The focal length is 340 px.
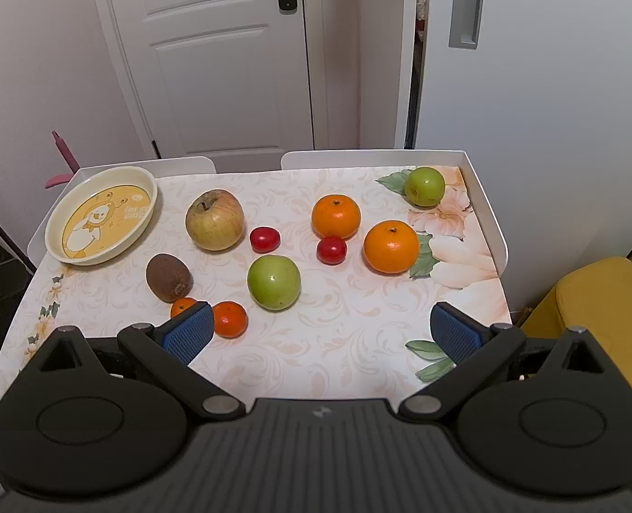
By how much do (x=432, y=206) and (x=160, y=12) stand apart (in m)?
1.25

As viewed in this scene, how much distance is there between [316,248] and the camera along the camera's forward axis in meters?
0.40

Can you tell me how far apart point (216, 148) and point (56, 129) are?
2.507 feet

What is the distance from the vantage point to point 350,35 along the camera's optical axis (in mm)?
1063

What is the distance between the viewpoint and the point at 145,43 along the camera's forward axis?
106.2 centimetres

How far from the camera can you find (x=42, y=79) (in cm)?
73.0

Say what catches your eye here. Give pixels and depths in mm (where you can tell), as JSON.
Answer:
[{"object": "yellow stool", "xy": [611, 314]}, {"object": "small green apple", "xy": [424, 186], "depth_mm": 416}, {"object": "large green apple", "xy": [273, 282], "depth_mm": 333}, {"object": "empty duck-print plate", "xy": [88, 185], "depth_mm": 484}, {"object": "brown kiwi", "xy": [168, 277], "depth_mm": 357}, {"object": "yellow apple", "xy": [215, 226], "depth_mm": 375}]

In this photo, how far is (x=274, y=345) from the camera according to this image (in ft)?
1.11

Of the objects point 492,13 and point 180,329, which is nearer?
point 180,329

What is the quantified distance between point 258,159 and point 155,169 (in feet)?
3.54

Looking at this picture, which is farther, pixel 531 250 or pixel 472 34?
pixel 531 250

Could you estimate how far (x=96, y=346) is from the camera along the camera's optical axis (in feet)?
0.26

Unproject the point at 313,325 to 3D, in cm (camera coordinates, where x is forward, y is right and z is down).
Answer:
(34.9, -0.2, 7.1)

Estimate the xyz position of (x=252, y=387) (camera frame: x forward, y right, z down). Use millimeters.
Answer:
(310, -60, 127)

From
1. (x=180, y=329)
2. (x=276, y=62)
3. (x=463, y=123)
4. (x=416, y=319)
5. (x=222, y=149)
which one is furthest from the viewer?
(x=222, y=149)

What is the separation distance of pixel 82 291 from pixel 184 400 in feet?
1.43

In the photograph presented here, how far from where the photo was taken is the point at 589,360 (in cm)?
6.5

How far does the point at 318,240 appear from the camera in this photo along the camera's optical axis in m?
0.42
